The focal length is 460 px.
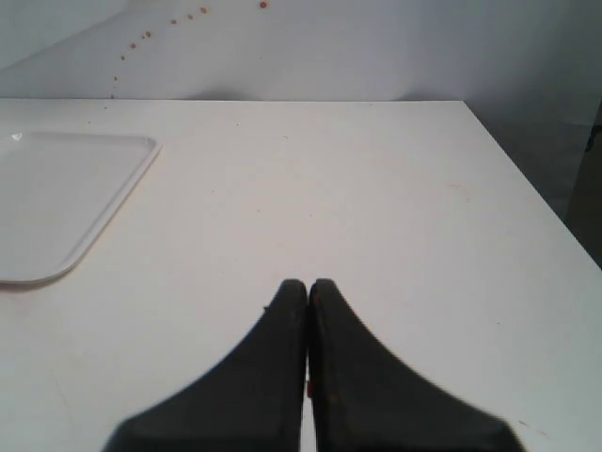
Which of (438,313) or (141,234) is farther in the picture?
(141,234)

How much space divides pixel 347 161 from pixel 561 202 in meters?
0.445

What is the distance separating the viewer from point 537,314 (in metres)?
0.355

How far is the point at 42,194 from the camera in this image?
0.484 metres

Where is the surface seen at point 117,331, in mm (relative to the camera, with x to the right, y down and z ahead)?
(-132, 90, 336)

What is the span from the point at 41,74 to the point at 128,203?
35.8 cm

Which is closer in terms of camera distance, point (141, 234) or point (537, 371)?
point (537, 371)

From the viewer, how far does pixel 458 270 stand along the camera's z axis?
0.395 m

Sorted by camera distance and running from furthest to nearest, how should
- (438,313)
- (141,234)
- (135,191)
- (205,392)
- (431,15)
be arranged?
(431,15) > (135,191) > (141,234) > (438,313) > (205,392)

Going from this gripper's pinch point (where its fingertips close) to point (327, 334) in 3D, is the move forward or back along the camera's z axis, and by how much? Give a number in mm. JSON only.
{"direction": "back", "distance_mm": 33}

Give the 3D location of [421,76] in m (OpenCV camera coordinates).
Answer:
(0.184, -0.198, 0.708)

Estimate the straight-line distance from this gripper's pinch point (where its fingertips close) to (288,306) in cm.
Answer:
2.5

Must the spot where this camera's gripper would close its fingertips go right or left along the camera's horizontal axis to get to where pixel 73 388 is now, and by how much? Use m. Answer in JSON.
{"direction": "left", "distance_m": 0.146}

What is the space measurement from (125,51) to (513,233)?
1.870ft

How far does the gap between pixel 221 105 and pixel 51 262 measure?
0.377 meters

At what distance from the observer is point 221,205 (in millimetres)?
474

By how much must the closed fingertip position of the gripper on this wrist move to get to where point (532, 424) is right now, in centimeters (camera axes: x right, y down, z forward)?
(13.8, 9.7, 16.2)

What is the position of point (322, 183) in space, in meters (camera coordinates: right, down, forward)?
(0.024, -0.027, 0.514)

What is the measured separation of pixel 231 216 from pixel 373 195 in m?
0.152

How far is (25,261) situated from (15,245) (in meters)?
0.029

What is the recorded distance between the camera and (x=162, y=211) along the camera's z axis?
463 millimetres

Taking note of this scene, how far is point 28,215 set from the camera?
0.453m

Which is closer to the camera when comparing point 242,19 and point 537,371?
point 537,371

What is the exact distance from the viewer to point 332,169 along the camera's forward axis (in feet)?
1.775

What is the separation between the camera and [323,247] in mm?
420

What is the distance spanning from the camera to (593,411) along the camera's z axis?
0.289 meters

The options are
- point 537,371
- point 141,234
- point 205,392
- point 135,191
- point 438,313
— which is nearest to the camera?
point 205,392
